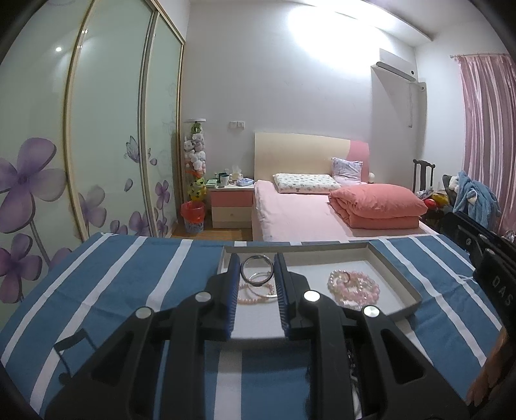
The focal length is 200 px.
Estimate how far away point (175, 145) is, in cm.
204.0
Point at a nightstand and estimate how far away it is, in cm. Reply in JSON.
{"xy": [232, 202], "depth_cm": 205.2}
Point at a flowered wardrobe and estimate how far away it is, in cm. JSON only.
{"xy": [108, 158], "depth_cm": 91.3}
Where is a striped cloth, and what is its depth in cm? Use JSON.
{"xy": [113, 274], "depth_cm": 30.7}
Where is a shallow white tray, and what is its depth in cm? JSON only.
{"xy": [257, 321], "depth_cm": 25.2}
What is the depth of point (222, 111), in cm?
205.9
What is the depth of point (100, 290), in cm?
25.8
